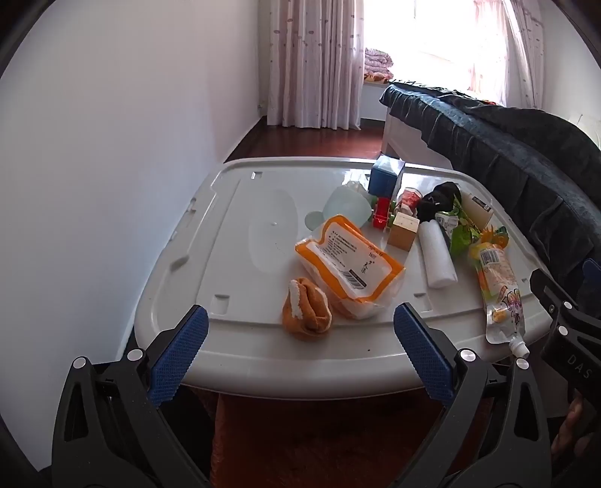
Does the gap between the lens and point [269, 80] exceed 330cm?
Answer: No
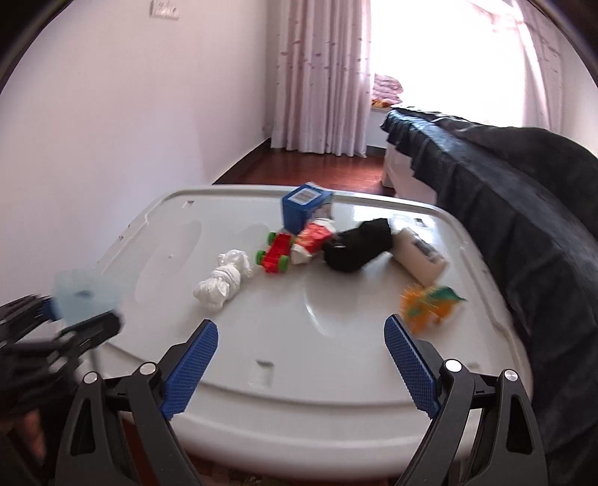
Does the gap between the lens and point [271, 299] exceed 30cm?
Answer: No
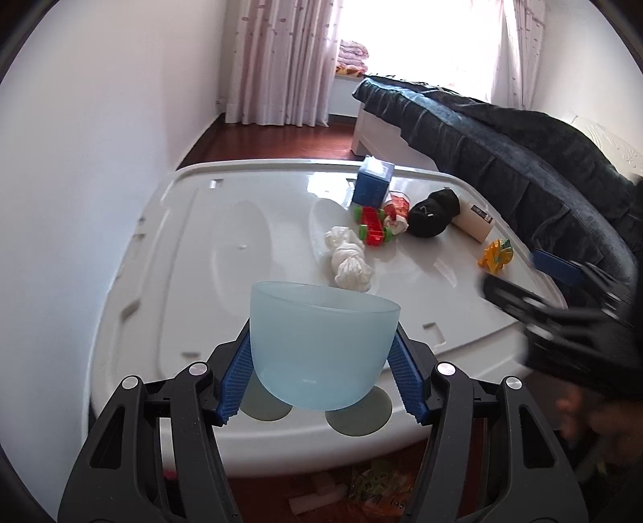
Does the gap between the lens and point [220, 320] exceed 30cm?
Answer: No
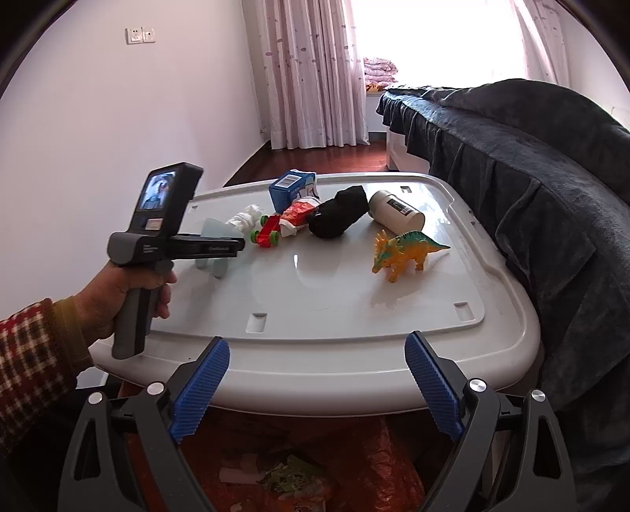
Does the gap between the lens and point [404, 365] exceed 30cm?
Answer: No
